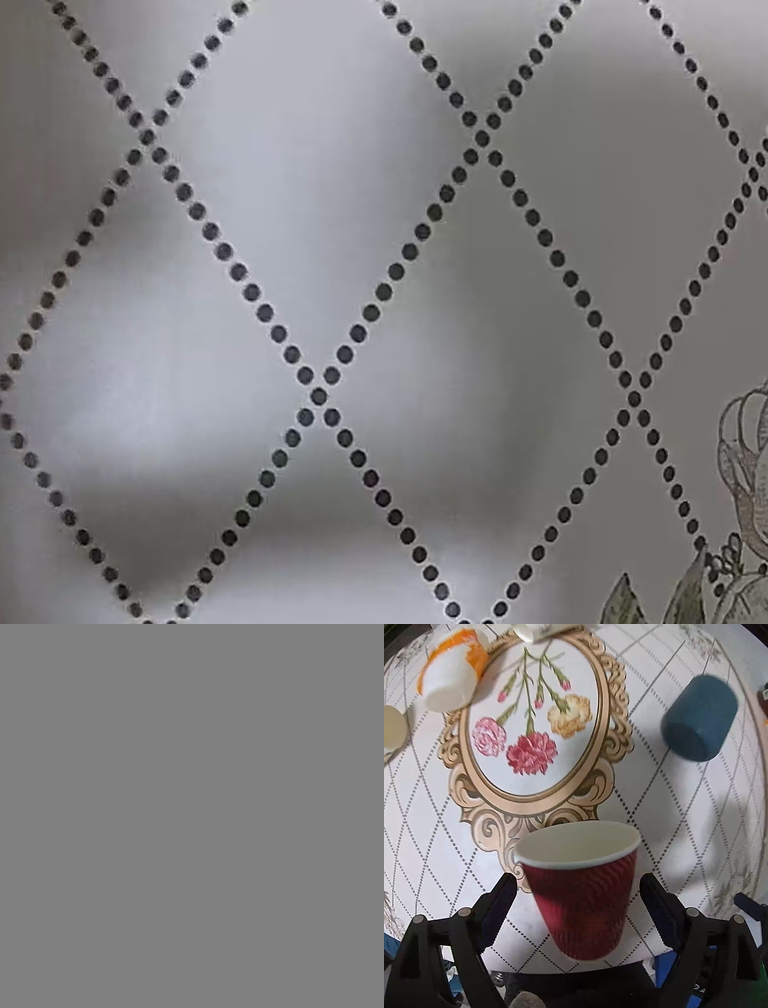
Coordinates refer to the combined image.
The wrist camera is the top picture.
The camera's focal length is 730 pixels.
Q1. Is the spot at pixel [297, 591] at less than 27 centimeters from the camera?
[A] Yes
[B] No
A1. A

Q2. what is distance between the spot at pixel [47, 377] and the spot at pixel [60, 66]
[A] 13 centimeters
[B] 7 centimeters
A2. B

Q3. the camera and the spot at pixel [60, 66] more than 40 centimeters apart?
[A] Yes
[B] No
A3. B

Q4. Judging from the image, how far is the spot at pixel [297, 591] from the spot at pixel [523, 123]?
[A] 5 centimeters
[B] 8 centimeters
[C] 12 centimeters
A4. C

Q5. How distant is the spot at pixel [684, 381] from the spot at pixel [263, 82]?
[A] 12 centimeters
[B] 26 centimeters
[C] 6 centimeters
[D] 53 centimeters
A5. A

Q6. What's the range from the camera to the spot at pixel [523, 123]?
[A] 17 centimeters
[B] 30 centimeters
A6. A

